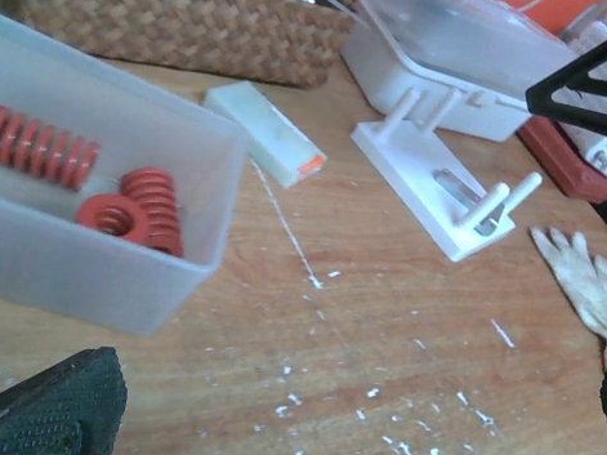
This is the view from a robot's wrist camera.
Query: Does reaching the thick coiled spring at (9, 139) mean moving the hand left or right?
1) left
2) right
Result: 1
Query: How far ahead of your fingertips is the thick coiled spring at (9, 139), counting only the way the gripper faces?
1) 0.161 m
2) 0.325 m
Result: 1
